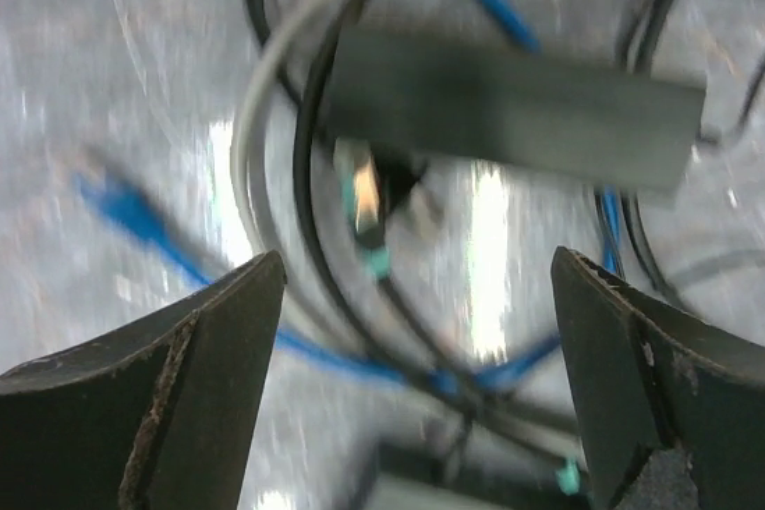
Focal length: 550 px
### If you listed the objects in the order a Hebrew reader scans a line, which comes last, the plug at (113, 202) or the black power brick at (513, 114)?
the plug

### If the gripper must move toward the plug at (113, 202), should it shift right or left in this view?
left

